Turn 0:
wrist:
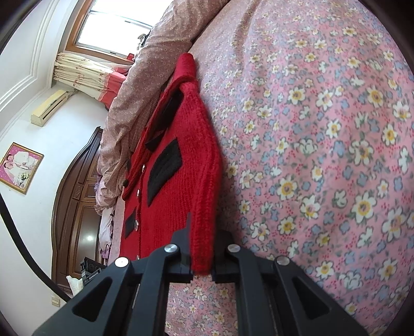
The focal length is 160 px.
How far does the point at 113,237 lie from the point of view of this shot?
approx. 68.6 centimetres
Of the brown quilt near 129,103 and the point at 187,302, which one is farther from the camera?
the brown quilt near 129,103
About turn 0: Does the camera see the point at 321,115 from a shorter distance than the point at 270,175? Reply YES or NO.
YES
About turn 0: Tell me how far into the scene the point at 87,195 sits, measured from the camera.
approx. 133.3 centimetres
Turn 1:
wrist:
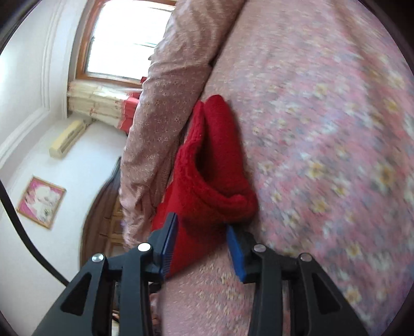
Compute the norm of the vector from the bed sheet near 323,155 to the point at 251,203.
approx. 5.9 centimetres
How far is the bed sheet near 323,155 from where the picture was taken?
approx. 5.7 centimetres
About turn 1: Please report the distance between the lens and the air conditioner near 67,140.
approx. 171.7 centimetres
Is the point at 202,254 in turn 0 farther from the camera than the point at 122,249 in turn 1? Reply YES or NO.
NO
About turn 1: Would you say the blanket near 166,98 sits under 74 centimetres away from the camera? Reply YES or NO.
YES
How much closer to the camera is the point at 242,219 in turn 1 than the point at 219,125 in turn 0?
5.3 centimetres
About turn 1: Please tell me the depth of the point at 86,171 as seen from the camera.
approx. 175.9 centimetres
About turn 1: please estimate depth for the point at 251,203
approx. 10.4 centimetres
